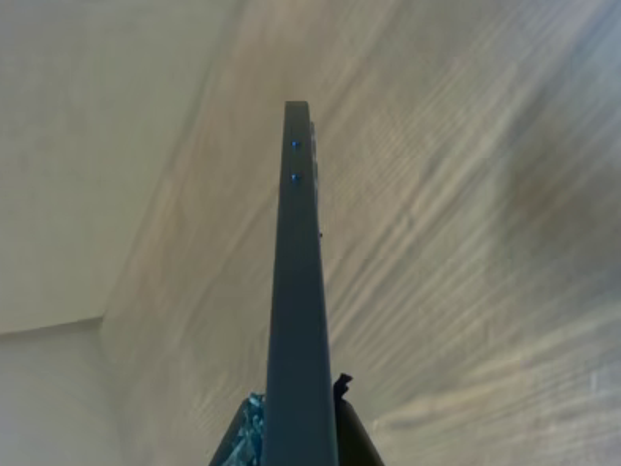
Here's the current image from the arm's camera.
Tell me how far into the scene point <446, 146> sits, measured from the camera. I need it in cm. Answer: 30.8cm
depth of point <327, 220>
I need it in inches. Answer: 15.8in
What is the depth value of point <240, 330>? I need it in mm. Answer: 534mm
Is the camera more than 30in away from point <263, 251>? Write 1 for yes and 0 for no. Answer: 0
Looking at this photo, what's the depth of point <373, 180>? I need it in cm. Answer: 36.0cm
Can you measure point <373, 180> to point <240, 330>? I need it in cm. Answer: 25.1cm
